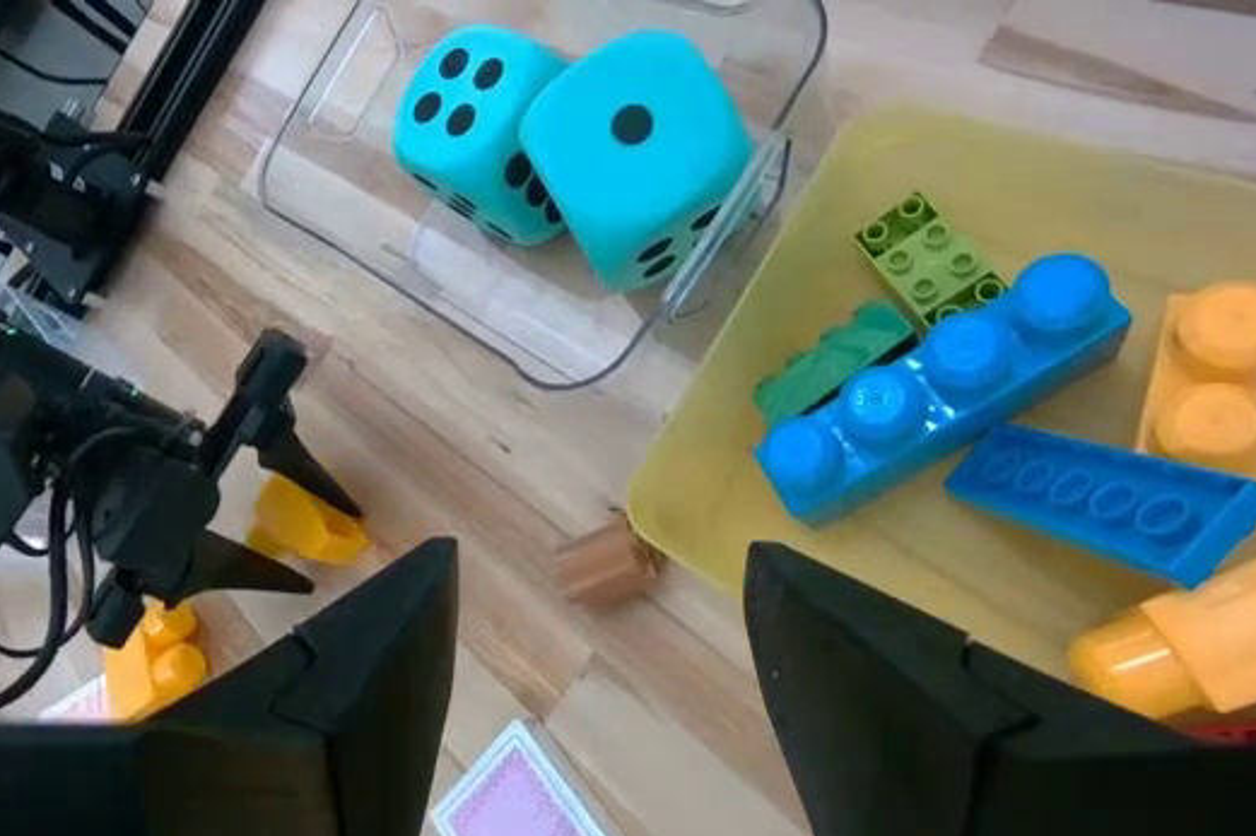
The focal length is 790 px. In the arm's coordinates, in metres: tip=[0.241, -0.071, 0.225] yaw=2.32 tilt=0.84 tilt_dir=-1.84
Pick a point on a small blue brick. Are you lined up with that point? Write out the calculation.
Small blue brick: at (1160, 514)
Spot straight below the gripper: (868, 654)
Offset right in the picture ≈ 0.091 m
Offset up in the picture ≈ 0.032 m
Picture right, in the arm's axes = (cos(yaw), sin(yaw)) = (cos(2.32), sin(2.32)) = (-0.681, 0.732)
Picture up, in the arm's axes = (-sin(yaw), cos(yaw)) = (-0.732, -0.681)
Move = offset right × picture right + offset up × picture up = 0.091 × (-0.681, 0.732) + 0.032 × (-0.732, -0.681) = (-0.085, 0.045) m
Target = tip + move = (0.241, -0.071) + (-0.085, 0.045) = (0.156, -0.026) m
Length of the move = √((-0.085)² + 0.045²) = 0.096 m
Lined up (within 0.02 m)? 0.096 ≥ 0.02, so no
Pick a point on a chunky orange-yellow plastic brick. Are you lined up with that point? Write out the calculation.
Chunky orange-yellow plastic brick: at (1230, 324)
Spot straight below the gripper: (868, 654)
Offset right in the picture ≈ 0.118 m
Offset up in the picture ≈ 0.086 m
Picture right, in the arm's axes = (cos(yaw), sin(yaw)) = (cos(2.32), sin(2.32)) = (-0.681, 0.732)
Picture up, in the arm's axes = (-sin(yaw), cos(yaw)) = (-0.732, -0.681)
Move = offset right × picture right + offset up × picture up = 0.118 × (-0.681, 0.732) + 0.086 × (-0.732, -0.681) = (-0.143, 0.028) m
Target = tip + move = (0.241, -0.071) + (-0.143, 0.028) = (0.098, -0.043) m
Length of the move = √((-0.143)² + 0.028²) = 0.146 m
Lined up (within 0.02 m)? 0.146 ≥ 0.02, so no
